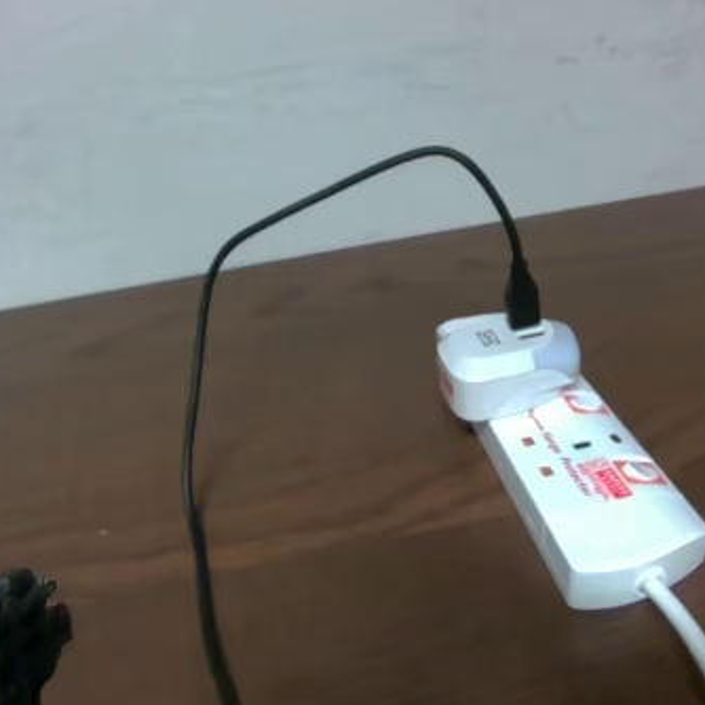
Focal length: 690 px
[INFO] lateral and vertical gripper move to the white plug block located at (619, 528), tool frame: right 0.097 meters; down 0.099 meters
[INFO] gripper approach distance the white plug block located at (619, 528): 0.153 meters
